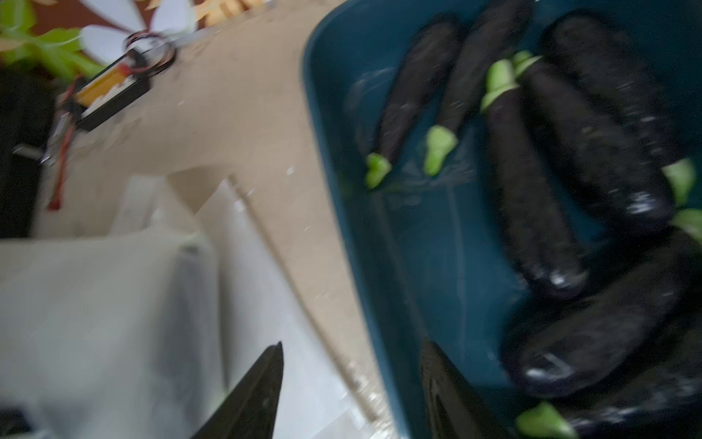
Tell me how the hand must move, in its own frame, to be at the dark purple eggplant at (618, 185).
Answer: 17.3cm right, 3.5cm up and 9.0cm forward to reach the dark purple eggplant at (618, 185).
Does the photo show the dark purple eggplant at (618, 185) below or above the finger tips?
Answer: In the photo, the dark purple eggplant at (618, 185) is above the finger tips.
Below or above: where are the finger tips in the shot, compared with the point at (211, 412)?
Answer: In the shot, the finger tips are above the point at (211, 412).
